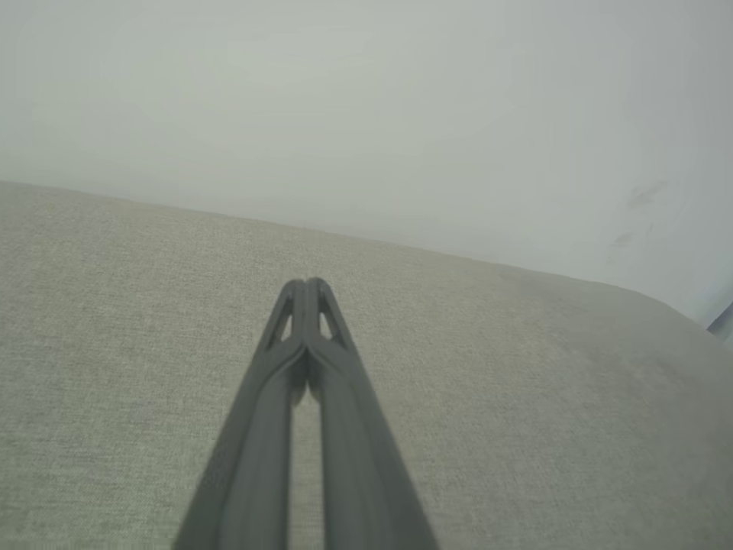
1. Need the farther of the surface at <513, 493> and the surface at <722, 397> from the camera.
the surface at <722, 397>
2. Depth of the surface at <662, 466> from the viewer, in centimeters?
28.4 cm
3. Depth of the surface at <275, 114> from the viewer, in centimeters?
51.7 cm
4. Depth check: is the surface at <612, 160> in front of the surface at <177, 37> from the camera's point of view?
nope
5. What's the z-distance of the surface at <723, 300> from the camera, in centimeters?
102.9 cm
